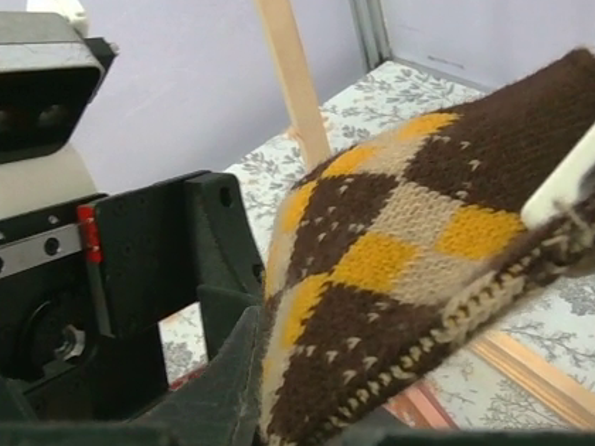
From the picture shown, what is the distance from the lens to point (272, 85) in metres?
0.857

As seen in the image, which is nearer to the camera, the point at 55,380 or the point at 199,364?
the point at 55,380

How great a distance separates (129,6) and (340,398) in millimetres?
703

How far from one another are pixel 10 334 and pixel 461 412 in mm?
373

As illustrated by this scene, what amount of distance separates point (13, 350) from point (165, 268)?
59mm

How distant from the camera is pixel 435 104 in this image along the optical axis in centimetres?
78.2

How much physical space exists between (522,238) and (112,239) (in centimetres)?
15.7

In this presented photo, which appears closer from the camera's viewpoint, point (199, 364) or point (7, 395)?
point (7, 395)

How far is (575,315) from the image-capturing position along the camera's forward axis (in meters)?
0.507

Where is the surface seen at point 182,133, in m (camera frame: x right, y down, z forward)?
(-0.152, -0.116, 0.804)

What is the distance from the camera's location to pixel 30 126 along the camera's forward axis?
0.180 m

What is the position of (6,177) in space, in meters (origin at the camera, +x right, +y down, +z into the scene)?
(-0.090, -0.014, 0.186)

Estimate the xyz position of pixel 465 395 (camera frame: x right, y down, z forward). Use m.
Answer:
(0.132, 0.136, 0.480)

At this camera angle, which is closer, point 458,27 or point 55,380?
point 55,380

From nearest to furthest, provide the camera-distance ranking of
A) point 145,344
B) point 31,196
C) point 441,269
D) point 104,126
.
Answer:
point 441,269
point 31,196
point 145,344
point 104,126

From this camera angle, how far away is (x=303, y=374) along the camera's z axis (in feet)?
0.258

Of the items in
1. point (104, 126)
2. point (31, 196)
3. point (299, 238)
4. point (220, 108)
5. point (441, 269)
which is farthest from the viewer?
point (220, 108)

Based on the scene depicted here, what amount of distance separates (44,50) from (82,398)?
0.113 metres

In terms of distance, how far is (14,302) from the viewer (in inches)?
7.39

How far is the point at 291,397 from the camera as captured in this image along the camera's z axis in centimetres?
7.8

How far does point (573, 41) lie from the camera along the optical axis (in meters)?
0.660

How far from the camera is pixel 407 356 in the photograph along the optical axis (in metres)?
0.073
